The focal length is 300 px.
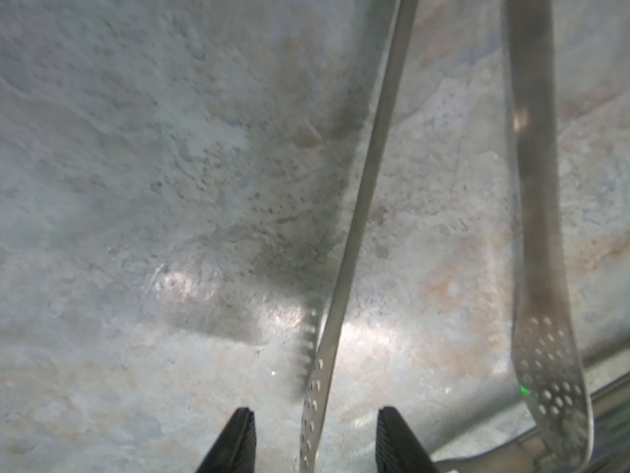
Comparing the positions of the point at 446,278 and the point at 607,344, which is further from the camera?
the point at 607,344

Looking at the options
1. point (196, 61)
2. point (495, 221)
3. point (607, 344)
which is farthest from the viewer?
point (607, 344)

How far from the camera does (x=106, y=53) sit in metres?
0.09

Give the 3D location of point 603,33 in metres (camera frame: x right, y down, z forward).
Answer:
(0.092, -0.060, 0.097)

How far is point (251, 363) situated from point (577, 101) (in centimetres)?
14.8

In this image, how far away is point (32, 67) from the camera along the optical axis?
0.275 feet

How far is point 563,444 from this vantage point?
11.2cm

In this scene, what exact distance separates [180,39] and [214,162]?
1.26 inches

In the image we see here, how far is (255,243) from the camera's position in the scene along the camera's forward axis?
10.5 cm

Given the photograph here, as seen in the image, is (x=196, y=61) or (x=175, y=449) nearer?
(x=196, y=61)

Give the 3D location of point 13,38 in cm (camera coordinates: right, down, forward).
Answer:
(-8.1, -5.0, 8.2)

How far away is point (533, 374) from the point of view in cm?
12.2

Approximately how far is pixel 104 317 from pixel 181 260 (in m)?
0.04

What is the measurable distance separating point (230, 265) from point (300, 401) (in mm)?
67

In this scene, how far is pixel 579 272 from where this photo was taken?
0.405 ft

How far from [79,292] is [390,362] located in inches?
4.84

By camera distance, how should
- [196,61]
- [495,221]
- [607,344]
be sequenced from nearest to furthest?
[196,61] < [495,221] < [607,344]

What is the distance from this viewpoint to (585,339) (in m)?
0.14

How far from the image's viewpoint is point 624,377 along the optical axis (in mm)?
139

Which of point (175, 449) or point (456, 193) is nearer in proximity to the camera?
point (456, 193)

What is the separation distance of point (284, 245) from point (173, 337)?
0.181ft

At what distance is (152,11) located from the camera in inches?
3.27

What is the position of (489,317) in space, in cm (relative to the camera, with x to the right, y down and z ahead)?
(7.5, 3.3, 12.6)
